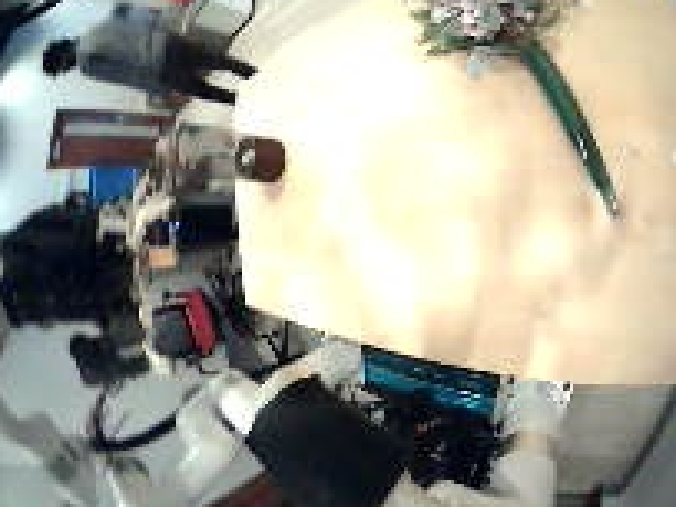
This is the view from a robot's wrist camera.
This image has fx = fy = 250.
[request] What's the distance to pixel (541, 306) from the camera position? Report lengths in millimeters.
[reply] 296 mm
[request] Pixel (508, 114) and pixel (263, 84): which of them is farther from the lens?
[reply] pixel (263, 84)
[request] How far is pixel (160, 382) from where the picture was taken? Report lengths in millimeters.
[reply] 1603 mm
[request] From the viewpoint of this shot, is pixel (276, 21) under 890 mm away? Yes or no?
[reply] no
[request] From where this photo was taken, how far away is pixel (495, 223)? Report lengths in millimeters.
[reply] 329 mm
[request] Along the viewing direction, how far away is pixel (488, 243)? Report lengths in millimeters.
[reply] 340 mm
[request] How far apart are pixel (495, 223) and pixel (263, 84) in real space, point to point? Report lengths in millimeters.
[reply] 722 mm
